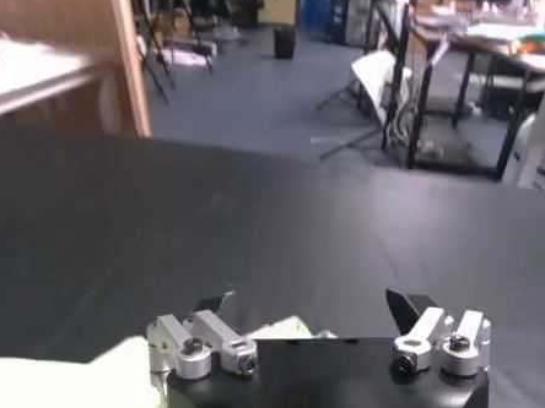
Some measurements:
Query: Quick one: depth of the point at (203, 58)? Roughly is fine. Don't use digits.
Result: four thousand six hundred ninety-one millimetres
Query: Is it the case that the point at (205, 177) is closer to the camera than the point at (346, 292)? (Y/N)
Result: N
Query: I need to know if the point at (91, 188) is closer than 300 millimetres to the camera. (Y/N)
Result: N
